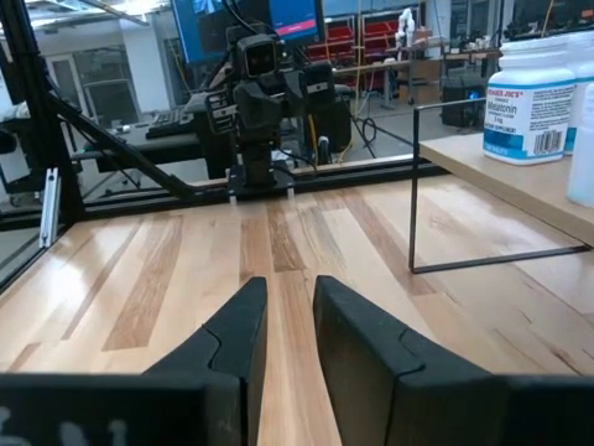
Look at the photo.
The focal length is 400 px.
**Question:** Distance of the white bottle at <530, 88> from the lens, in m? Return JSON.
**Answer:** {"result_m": 0.270}

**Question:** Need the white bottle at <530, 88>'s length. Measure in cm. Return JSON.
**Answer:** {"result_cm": 8.4}

